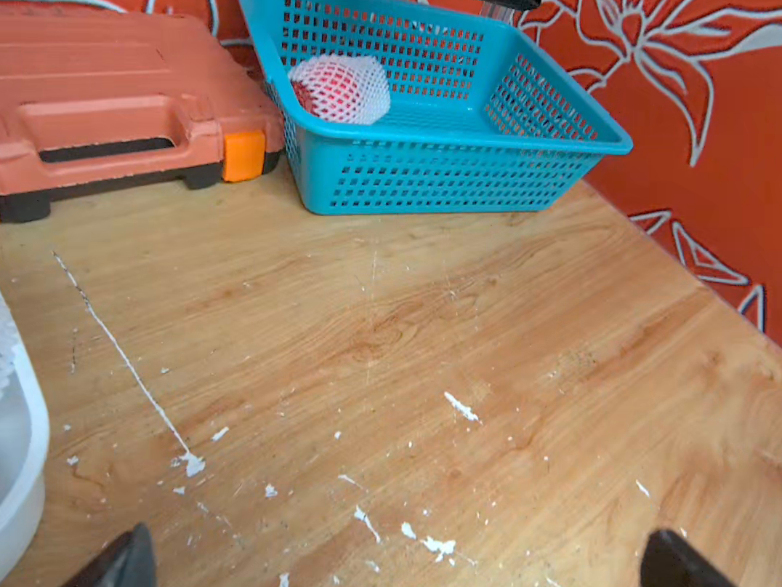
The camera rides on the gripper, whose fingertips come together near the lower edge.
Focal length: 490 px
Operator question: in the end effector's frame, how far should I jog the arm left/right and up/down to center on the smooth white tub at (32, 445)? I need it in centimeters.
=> left by 14.3 cm, down by 5.1 cm
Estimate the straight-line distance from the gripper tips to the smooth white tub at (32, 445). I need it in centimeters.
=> ~17.1 cm
